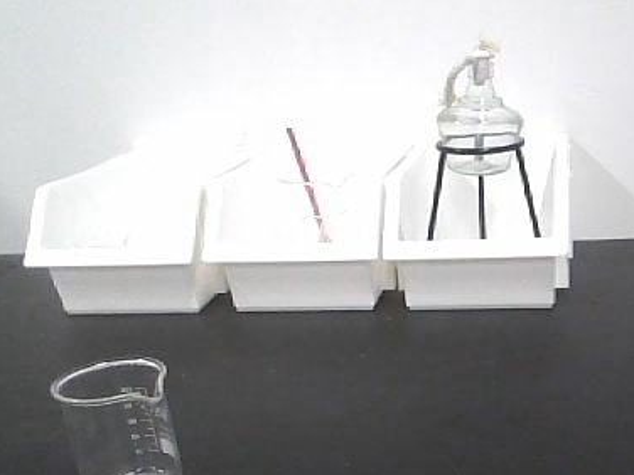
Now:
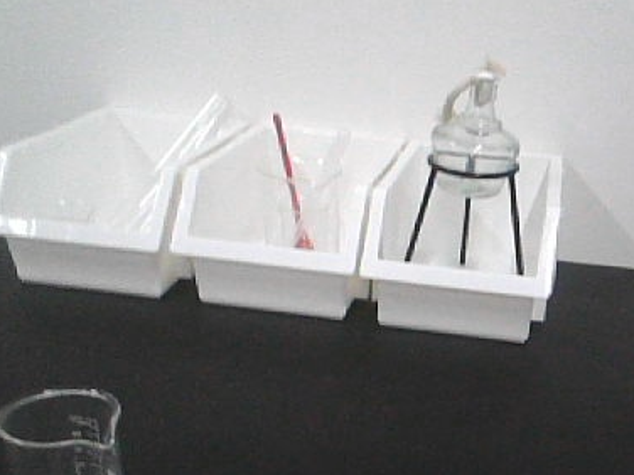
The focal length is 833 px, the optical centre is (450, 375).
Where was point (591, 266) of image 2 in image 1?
[610, 241]
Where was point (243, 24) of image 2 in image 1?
[250, 52]
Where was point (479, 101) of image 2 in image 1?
[478, 80]
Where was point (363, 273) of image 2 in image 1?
[386, 257]
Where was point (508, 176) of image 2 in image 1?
[514, 149]
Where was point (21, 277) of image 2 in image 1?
[67, 309]
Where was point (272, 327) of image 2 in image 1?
[306, 322]
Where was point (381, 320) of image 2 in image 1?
[410, 306]
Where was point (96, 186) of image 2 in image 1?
[129, 221]
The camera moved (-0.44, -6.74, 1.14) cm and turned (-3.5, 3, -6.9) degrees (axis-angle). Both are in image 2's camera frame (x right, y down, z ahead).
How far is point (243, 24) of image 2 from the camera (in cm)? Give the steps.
Same point in image 1: (250, 52)
Lens distortion: small
Without the rotation = (250, 52) rotated by (3.5, -3, 6.9) degrees = (242, -38)
Parallax in y = -38 - 24 = -62 px
Pixels from centre = -38 - 375 = -413 px
Depth = (focal length × move down - pixels from centre × move ahead) / parallax = (833 × (-6.74) - (-413) × 1.14) / (-62) = (-5614.42 - (-470.82)) / (-62) = -5143.6 / (-62) = 83.0 cm
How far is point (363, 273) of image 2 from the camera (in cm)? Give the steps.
Same point in image 1: (386, 257)
Lens distortion: small
Without the rotation = (386, 257) rotated by (3.5, -3, 6.9) degrees = (359, 194)
Parallax in y = 194 - 273 = -79 px
Pixels from centre = 194 - 375 = -181 px
Depth = (focal length × move down - pixels from centre × move ahead) / parallax = (833 × (-6.74) - (-181) × 1.14) / (-79) = (-5614.42 - (-206.34)) / (-79) = -5408.08 / (-79) = 68.5 cm
